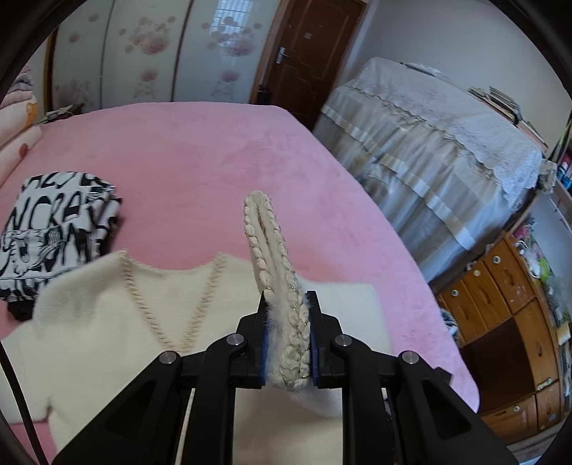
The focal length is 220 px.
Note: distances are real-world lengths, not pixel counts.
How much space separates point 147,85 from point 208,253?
5.814ft

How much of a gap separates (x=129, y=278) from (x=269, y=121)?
0.925 metres

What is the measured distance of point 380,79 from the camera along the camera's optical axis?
1128 millimetres

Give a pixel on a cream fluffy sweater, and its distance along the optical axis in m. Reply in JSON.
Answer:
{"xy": [107, 322], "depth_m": 0.226}

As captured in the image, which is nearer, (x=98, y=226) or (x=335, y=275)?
(x=98, y=226)

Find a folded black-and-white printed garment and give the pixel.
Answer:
(54, 229)

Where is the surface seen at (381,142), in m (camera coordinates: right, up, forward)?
(0.541, 0.553, 1.043)

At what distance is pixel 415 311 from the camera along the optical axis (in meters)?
0.407

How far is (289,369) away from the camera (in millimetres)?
81

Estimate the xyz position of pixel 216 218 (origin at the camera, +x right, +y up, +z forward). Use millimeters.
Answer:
(-141, 49, 437)

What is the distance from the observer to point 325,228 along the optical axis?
1.643 ft

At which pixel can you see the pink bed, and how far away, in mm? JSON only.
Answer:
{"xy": [200, 150], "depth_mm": 609}

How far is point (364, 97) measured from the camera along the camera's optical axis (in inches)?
46.72

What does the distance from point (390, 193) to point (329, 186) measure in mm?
569

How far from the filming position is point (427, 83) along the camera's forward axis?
0.863 metres

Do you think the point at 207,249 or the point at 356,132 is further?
the point at 356,132

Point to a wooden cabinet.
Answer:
(508, 322)

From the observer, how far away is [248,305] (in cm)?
32.7

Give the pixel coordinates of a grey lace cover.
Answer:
(429, 143)

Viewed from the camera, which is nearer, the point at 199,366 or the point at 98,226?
the point at 199,366

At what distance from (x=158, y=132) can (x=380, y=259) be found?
2.754ft

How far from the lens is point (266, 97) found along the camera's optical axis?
5.778ft
